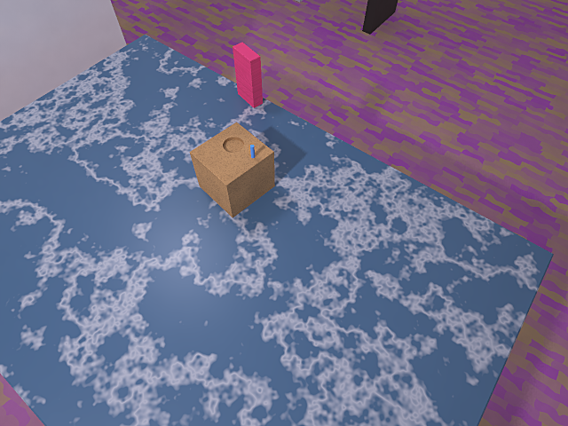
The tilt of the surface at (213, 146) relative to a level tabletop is 0°.
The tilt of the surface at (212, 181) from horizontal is 90°.
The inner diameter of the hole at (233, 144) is 2.8cm.
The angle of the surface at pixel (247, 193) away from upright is 0°.
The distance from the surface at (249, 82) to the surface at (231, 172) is 21.0cm.
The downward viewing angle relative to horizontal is 57°.
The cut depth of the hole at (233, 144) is 0.5cm.
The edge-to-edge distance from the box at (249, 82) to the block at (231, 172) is 11.3cm.
